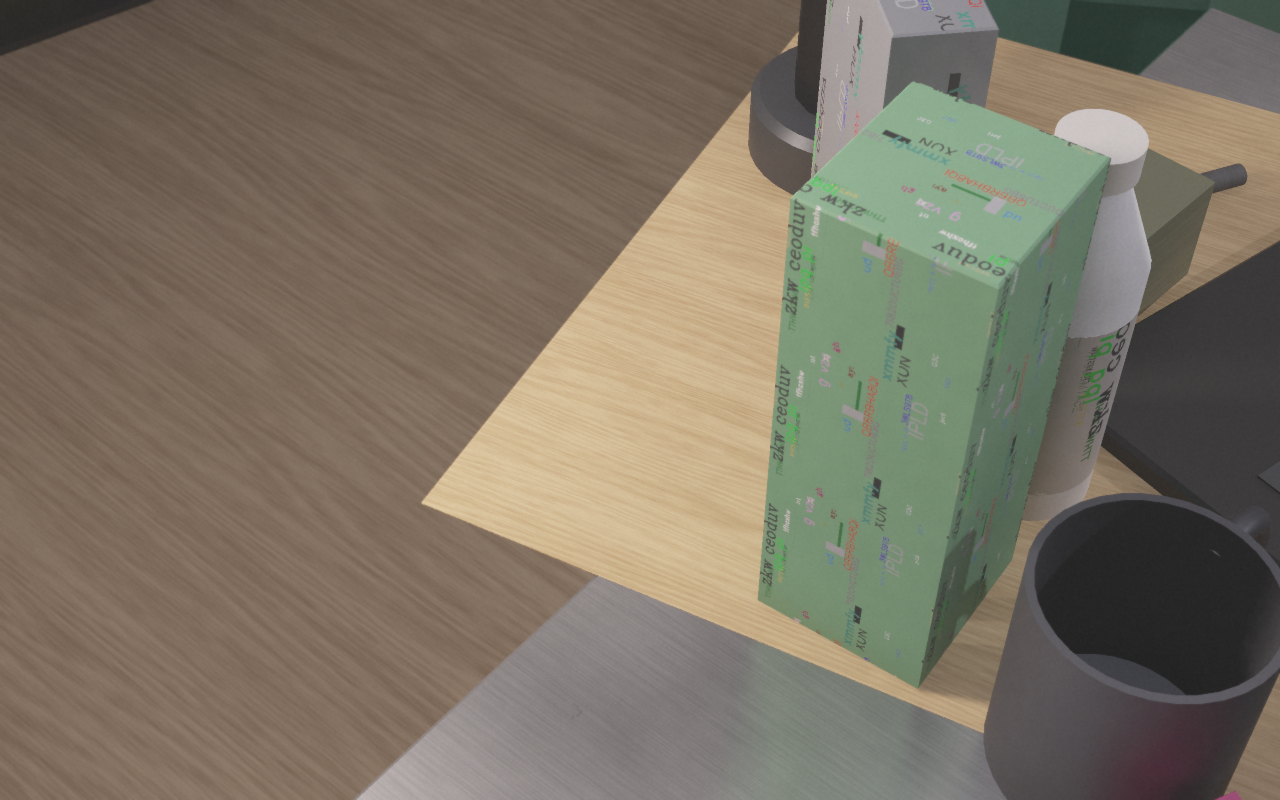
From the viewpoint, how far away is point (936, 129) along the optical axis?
1.687 feet

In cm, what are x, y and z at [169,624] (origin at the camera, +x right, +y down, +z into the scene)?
(-45.1, 21.5, 163.7)

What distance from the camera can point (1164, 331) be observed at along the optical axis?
2.333ft

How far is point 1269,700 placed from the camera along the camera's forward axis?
597 millimetres

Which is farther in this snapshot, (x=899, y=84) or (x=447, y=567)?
(x=447, y=567)

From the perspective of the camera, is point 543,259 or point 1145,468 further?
point 543,259

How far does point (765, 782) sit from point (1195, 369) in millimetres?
262

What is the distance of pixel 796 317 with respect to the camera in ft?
1.710

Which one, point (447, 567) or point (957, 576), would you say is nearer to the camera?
point (957, 576)

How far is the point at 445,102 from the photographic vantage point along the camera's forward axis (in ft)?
7.314

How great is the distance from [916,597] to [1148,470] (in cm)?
14.6

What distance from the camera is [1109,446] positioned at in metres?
0.675

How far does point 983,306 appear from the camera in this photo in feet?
1.549

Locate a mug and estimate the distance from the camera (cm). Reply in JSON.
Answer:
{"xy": [1142, 629], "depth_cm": 59.0}

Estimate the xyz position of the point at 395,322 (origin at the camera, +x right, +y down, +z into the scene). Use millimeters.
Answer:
(-277, -88, 1934)

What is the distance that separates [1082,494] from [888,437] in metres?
0.161

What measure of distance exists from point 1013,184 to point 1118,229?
8.6cm

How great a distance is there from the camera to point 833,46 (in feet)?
2.152
